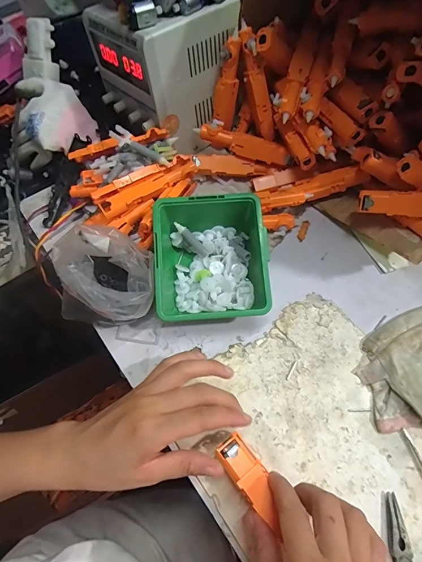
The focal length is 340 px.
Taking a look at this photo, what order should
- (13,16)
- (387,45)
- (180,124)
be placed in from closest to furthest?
(387,45)
(180,124)
(13,16)

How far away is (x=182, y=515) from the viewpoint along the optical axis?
0.419 meters

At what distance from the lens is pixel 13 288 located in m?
0.751

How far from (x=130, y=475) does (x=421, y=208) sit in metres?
0.352

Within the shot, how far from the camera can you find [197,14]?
1.109 feet

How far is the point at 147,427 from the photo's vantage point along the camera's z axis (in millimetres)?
238

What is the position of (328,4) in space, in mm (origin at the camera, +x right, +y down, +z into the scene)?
(123, -288, 353)

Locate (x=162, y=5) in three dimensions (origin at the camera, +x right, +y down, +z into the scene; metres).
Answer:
(-0.046, -0.261, 0.322)

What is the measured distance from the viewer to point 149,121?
0.390 meters

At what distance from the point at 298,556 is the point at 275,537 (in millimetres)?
38

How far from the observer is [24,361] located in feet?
3.315

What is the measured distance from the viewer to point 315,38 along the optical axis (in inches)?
15.28

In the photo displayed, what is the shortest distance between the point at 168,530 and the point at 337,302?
1.089ft

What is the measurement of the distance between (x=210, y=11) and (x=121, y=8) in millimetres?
87

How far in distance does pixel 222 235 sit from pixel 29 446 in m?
0.264

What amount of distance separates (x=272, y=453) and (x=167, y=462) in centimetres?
9.9

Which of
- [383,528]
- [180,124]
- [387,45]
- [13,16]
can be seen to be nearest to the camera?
[383,528]

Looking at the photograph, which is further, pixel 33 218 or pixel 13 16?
pixel 13 16

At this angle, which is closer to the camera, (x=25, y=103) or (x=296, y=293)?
(x=296, y=293)

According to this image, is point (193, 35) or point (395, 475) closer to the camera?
point (395, 475)

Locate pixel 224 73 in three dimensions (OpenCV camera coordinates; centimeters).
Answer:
(1.5, -23.2, 37.8)

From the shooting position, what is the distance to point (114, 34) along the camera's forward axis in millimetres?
350

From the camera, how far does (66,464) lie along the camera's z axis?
25.5 cm
